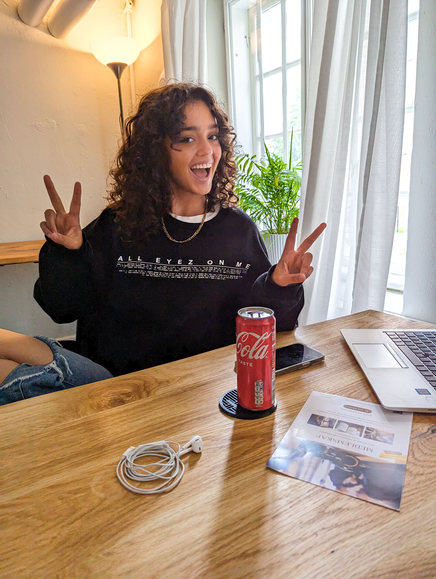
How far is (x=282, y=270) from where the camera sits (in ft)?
3.50

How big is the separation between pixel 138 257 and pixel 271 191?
0.98m

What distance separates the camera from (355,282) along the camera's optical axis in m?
1.62

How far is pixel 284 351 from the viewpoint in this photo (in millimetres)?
912

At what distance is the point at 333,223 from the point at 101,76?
7.39 feet

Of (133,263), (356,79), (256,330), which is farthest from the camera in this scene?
(356,79)

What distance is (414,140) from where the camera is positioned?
1.37m

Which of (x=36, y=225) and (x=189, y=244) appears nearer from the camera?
(x=189, y=244)

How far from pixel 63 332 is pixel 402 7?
284cm

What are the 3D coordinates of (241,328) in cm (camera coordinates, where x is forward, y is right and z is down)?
(64, 4, 6)

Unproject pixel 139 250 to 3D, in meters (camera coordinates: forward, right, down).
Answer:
(1.34, -0.26, -0.13)

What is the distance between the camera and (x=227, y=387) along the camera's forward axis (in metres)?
0.78

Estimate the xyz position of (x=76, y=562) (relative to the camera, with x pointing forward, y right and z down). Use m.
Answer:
(0.42, -0.15, 0.29)

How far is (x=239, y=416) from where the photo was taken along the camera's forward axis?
26.5 inches

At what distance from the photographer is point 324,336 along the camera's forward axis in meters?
1.02

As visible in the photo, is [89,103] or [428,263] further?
[89,103]

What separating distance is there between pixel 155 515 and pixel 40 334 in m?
2.94

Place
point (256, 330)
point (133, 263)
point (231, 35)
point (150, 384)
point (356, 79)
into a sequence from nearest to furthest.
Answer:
point (256, 330) < point (150, 384) < point (133, 263) < point (356, 79) < point (231, 35)

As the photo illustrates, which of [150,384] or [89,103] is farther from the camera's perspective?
[89,103]

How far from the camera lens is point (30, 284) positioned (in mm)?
2926

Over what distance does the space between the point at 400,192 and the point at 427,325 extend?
910 millimetres

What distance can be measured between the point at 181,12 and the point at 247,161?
101 cm

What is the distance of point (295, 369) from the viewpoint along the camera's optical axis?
838 mm
